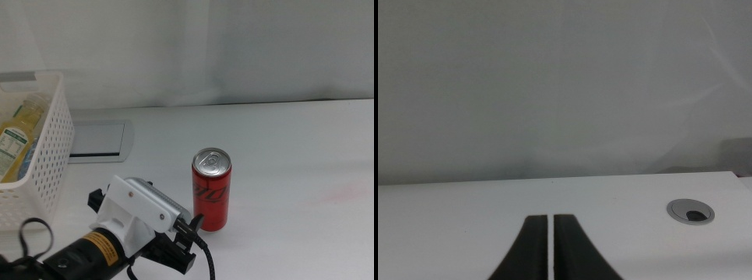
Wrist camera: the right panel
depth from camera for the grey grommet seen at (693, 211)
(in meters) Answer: 0.504
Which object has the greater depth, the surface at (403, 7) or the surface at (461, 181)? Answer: surface at (461, 181)
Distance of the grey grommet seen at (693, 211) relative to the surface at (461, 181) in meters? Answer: 0.339
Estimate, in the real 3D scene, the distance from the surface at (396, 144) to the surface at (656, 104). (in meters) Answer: 0.397
